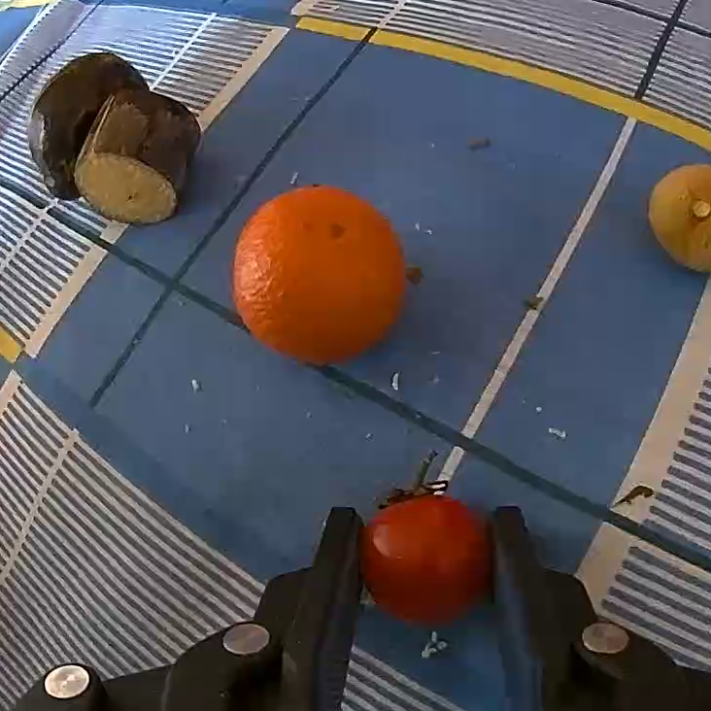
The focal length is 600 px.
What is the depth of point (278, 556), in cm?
12.8
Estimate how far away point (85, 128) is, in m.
0.151
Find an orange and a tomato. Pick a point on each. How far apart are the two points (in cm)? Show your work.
Orange: at (320, 263), depth ≈ 11.8 cm
Tomato: at (423, 548), depth ≈ 10.6 cm
Offset in the image plane ≈ 5.8 cm
Depth offset = 11.8 − 10.6 = 1.2 cm
Straight-line distance = √(offset in the image plane² + depth offset²) = √(5.8² + 1.2²) = 5.9 cm
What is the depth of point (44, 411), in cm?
15.2
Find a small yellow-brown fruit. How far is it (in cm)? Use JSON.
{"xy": [703, 215], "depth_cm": 12.0}
